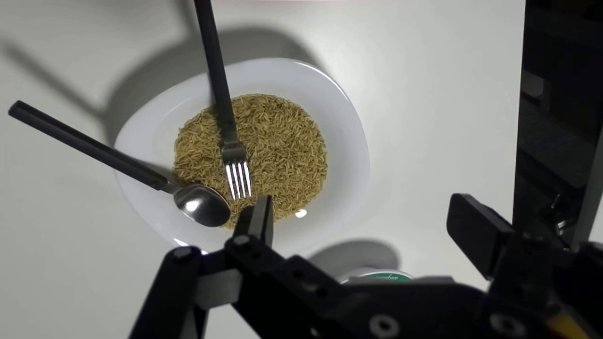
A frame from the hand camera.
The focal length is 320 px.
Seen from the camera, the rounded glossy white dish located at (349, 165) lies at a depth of 31.8 centimeters.
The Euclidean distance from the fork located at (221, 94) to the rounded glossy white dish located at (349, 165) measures 14.7 centimeters.
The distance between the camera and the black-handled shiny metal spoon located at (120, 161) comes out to 24.0 centimeters.
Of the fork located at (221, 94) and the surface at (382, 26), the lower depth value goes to the fork located at (221, 94).
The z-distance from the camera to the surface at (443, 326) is 7.4 centimeters.
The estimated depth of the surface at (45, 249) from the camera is 33.2 centimeters.
